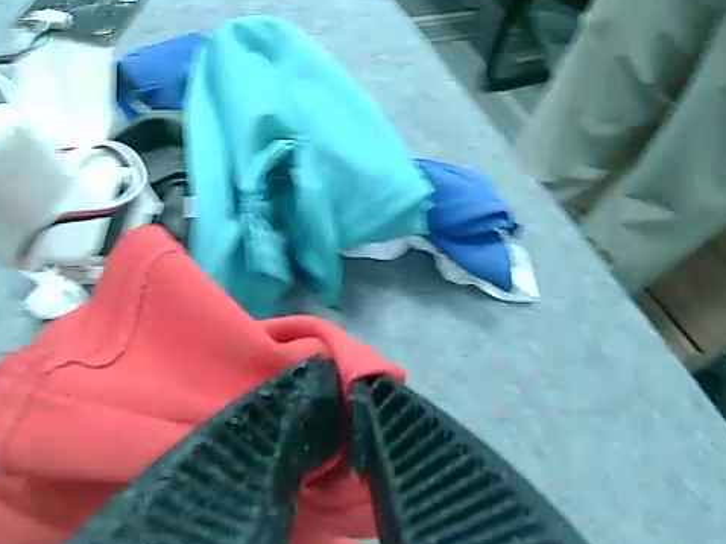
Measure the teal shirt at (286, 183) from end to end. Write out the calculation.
Actual span ≈ 15.9 cm
Edges: (193, 66), (340, 251)
Apparent span = sqrt((340 - 193)^2 + (251 - 66)^2) = 236 px
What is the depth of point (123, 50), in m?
0.556
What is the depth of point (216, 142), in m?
0.425
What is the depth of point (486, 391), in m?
0.472
